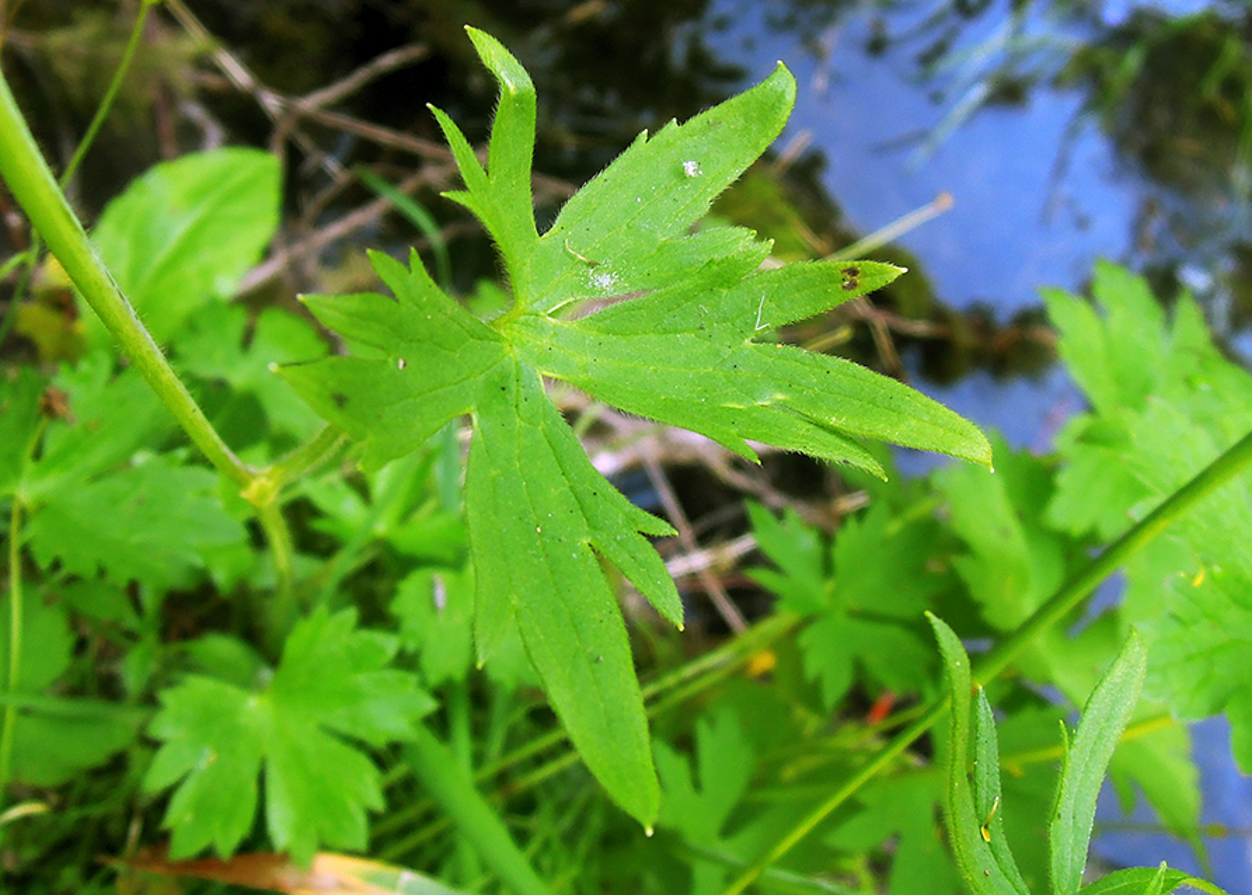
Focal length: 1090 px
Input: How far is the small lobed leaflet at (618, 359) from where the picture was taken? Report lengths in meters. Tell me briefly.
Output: Along the camera's viewing axis, the small lobed leaflet at (618, 359) is 0.108 meters out.
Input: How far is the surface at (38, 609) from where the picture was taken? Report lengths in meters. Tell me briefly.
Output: Along the camera's viewing axis, the surface at (38, 609) is 0.143 meters out.
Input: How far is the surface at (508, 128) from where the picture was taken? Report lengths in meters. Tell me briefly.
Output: Along the camera's viewing axis, the surface at (508, 128) is 0.105 meters out.
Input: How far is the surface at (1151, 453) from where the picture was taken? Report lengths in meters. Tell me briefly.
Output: Along the camera's viewing axis, the surface at (1151, 453) is 0.140 meters out.
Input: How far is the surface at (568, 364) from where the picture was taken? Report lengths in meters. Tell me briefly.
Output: Along the camera's viewing axis, the surface at (568, 364) is 0.107 meters out.
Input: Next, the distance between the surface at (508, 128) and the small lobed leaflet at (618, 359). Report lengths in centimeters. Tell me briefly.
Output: Straight-line distance, the surface at (508, 128) to the small lobed leaflet at (618, 359): 2.5 centimeters.
